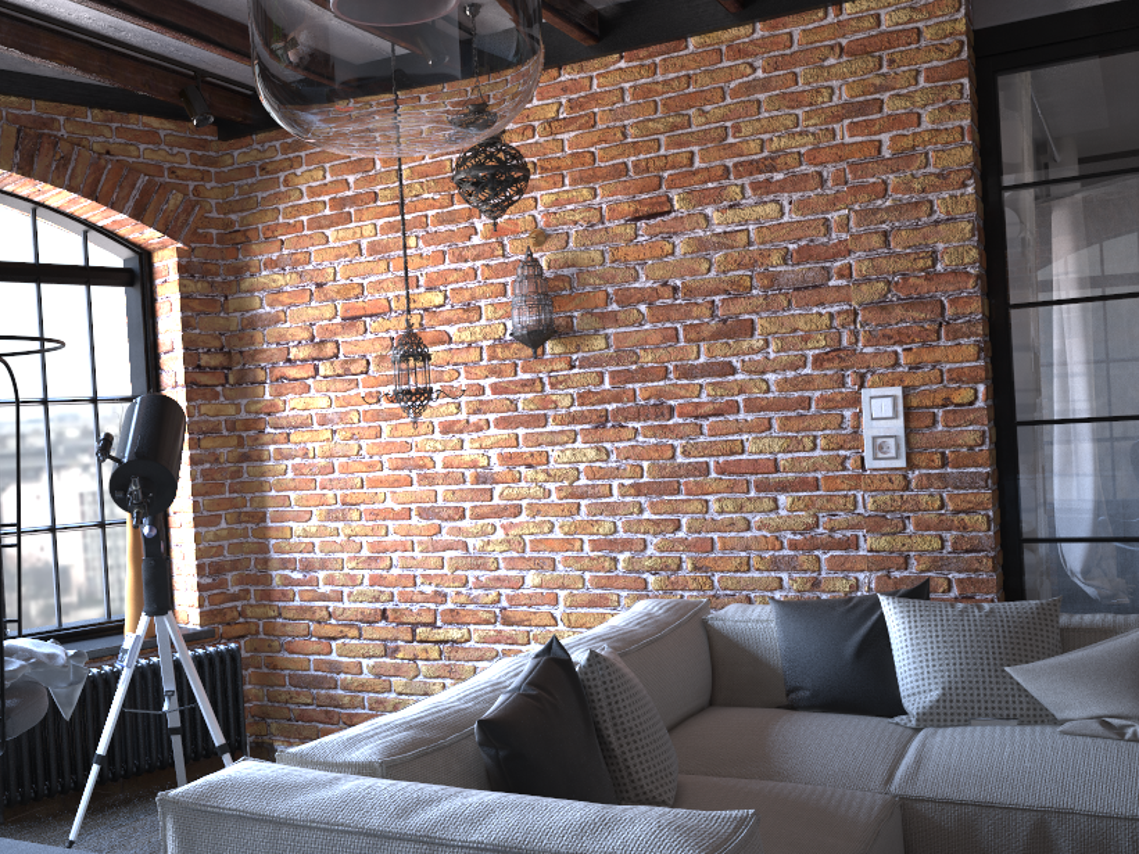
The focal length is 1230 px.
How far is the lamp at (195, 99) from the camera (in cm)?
473.1
